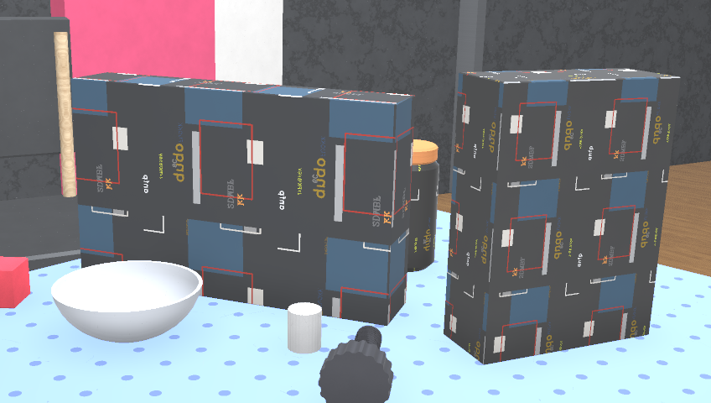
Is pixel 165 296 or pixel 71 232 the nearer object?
pixel 165 296

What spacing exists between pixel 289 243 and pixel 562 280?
22.5 cm

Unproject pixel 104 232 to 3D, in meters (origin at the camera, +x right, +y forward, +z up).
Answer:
(-0.229, 0.793, -0.029)

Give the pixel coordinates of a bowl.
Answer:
(127, 295)

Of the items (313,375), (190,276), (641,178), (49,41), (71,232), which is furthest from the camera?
(49,41)

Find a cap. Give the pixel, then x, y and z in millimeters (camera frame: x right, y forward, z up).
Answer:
(304, 327), at (-38, 660, -96)

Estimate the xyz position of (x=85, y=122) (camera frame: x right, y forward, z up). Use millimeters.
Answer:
(-240, 772, 70)

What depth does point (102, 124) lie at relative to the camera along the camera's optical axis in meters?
0.766

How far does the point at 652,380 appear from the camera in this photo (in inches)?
25.15

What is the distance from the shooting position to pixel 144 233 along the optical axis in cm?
77.9

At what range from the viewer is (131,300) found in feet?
2.408

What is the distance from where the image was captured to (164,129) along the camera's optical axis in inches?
29.41

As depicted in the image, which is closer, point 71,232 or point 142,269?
point 142,269

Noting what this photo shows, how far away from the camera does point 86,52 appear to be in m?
2.364

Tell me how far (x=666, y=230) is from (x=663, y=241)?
16.2 centimetres

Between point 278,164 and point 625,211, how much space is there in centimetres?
27.9

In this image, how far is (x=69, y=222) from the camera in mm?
1743

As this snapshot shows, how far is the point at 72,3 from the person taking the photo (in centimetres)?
230.5

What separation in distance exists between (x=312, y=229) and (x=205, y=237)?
0.333 feet
